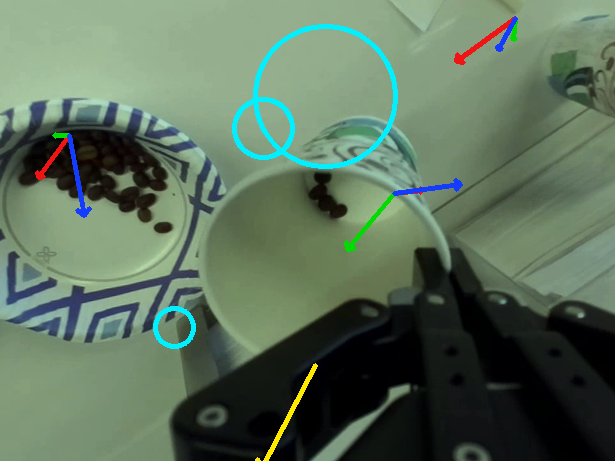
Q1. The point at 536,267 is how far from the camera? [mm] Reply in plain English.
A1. 320 millimeters or so.

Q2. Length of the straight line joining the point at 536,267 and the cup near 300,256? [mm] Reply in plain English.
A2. Around 193 millimeters.

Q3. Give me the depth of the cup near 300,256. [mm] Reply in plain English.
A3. Roughly 222 millimeters from the viewpoint.

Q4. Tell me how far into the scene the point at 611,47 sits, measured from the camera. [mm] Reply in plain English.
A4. Roughly 297 millimeters from the viewpoint.

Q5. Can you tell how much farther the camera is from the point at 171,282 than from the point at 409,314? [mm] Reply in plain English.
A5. 196 millimeters more distance.

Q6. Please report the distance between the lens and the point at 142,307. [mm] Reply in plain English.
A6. Approximately 318 millimeters.

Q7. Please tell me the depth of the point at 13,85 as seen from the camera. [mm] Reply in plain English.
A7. The depth is 269 millimeters.

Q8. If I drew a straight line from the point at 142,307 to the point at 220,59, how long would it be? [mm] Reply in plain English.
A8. It comes to 166 millimeters.

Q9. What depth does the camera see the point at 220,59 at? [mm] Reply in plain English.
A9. The depth is 294 millimeters.

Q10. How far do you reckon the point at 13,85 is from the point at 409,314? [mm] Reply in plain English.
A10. Estimated: 254 millimeters.

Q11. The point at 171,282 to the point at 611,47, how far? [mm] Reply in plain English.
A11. Approximately 333 millimeters.

